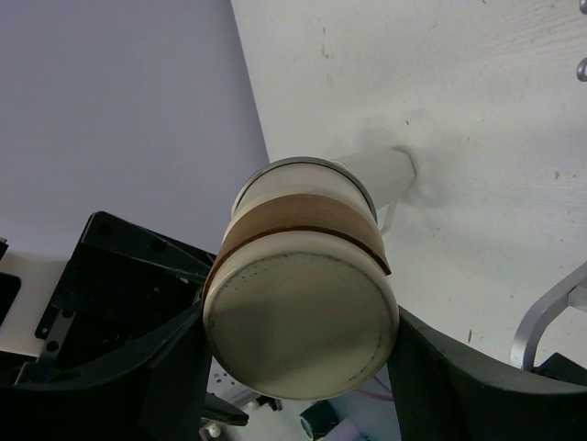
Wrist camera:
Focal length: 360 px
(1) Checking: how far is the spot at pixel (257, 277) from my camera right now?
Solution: Roughly 0.102 m from the viewpoint.
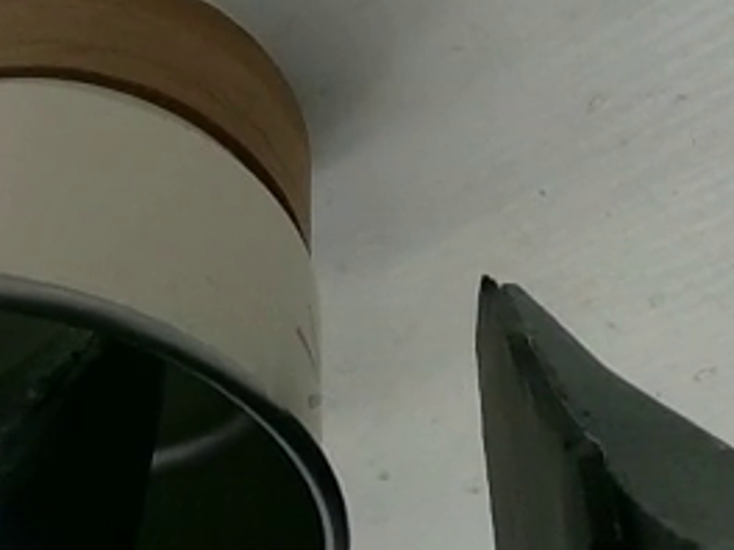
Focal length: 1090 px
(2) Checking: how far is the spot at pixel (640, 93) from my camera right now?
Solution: Roughly 0.180 m from the viewpoint.
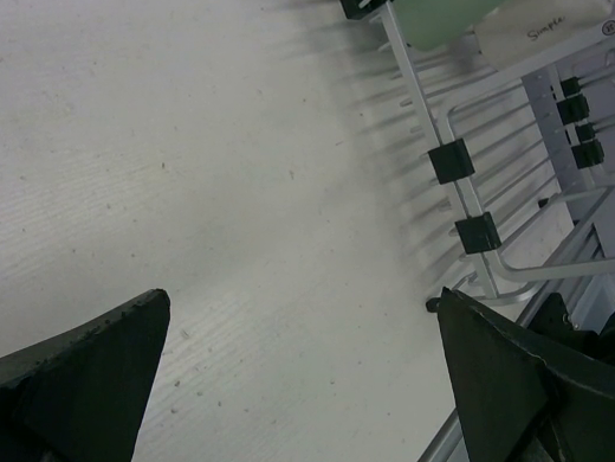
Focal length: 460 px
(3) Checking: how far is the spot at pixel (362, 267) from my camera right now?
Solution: Roughly 0.391 m from the viewpoint.
